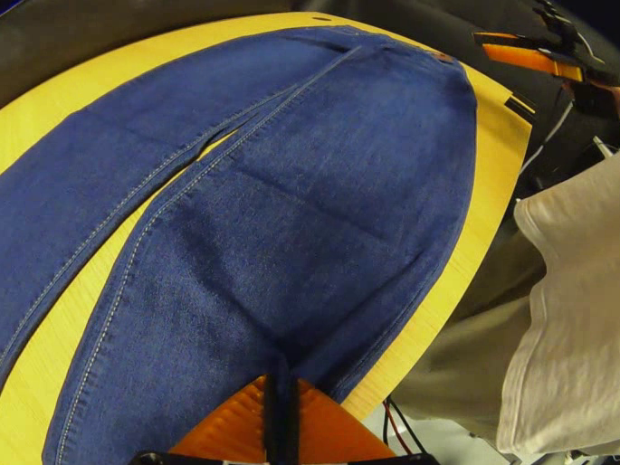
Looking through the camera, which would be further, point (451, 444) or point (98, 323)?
point (451, 444)

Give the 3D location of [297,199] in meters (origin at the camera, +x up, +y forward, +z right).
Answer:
(0.024, 0.180, -0.008)

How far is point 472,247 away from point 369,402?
0.14 m

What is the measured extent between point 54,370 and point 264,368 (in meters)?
0.13

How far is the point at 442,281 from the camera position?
164 millimetres

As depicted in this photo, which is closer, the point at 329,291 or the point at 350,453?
the point at 350,453

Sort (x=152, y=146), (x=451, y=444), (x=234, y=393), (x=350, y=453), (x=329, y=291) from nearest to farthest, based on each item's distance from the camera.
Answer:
1. (x=350, y=453)
2. (x=234, y=393)
3. (x=329, y=291)
4. (x=152, y=146)
5. (x=451, y=444)

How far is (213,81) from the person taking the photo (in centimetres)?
26.0

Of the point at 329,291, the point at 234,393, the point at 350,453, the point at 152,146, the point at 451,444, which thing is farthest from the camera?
the point at 451,444

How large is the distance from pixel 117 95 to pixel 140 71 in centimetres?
8.4

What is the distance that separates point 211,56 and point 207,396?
41.7 centimetres

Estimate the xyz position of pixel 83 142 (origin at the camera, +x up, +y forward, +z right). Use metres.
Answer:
(0.102, 0.190, -0.196)

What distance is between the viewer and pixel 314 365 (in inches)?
5.04

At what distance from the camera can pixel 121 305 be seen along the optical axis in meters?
0.13

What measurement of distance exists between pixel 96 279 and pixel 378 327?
165 mm

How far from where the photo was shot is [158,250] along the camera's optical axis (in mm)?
147

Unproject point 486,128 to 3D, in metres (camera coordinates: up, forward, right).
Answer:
(0.156, 0.291, 0.219)

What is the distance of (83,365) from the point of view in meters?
0.10

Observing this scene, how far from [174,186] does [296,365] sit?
14.4 centimetres

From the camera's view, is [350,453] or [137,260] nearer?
[350,453]

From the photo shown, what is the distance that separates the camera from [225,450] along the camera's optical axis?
6.5cm

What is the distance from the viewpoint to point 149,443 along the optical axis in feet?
0.29

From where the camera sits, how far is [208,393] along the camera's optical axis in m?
0.11
